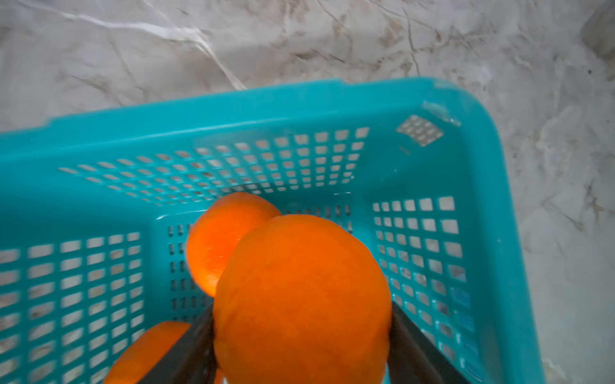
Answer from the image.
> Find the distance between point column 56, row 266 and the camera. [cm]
approximately 13.3 centimeters
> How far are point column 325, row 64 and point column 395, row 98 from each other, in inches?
approximately 5.4 inches
